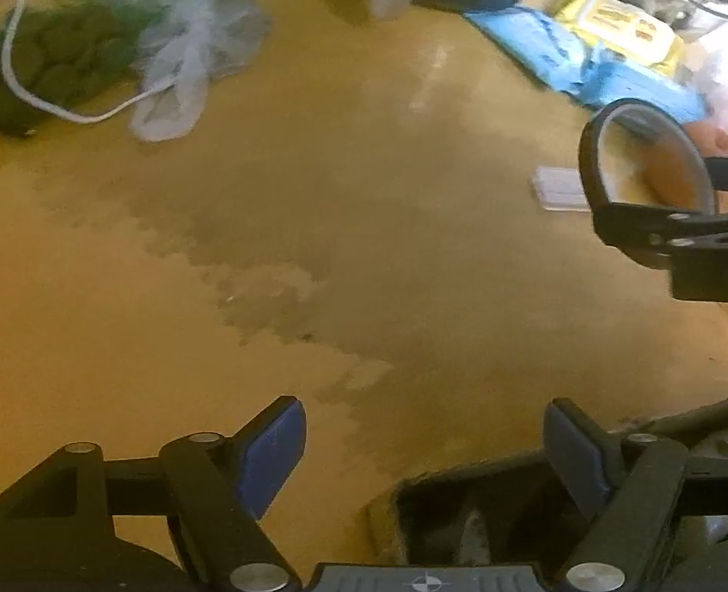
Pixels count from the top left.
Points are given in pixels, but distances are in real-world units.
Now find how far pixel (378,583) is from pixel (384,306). 10.5 in
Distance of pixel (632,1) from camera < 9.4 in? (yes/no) no
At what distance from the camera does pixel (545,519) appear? 9.3 in
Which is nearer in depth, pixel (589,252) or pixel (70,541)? pixel (70,541)
